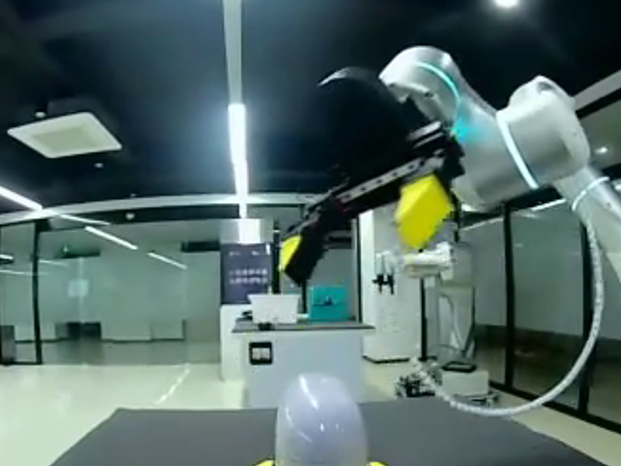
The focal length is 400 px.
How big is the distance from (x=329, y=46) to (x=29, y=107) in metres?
2.720

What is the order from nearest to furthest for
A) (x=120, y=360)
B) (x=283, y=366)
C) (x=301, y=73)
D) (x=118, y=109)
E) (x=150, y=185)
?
(x=283, y=366), (x=301, y=73), (x=118, y=109), (x=120, y=360), (x=150, y=185)

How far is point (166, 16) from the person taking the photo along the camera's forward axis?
2373 mm

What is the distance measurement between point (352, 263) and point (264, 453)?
15.068 feet

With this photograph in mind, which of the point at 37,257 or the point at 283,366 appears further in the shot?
the point at 37,257

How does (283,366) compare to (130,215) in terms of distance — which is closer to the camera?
(283,366)

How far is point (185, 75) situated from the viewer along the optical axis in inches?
120.58

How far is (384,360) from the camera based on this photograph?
466.2cm

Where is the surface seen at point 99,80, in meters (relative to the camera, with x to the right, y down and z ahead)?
(-1.767, -1.375, 2.906)

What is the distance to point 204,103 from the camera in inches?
138.04

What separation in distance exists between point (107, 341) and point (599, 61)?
19.736ft

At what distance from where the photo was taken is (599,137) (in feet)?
7.772

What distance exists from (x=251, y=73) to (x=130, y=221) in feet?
9.836

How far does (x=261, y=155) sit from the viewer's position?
457.7 centimetres

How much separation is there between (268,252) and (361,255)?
1.229 m

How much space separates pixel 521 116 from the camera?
377mm

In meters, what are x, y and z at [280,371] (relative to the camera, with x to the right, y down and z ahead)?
(-0.200, 0.872, 2.426)

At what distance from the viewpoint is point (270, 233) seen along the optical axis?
5.144 m

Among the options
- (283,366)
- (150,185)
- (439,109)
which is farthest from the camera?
(150,185)

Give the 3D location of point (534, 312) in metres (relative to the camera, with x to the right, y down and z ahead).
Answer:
(1.953, 0.622, 3.052)

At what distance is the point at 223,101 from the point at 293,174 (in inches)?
69.95

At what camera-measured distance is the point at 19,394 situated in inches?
115.09

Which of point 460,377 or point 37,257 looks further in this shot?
point 37,257
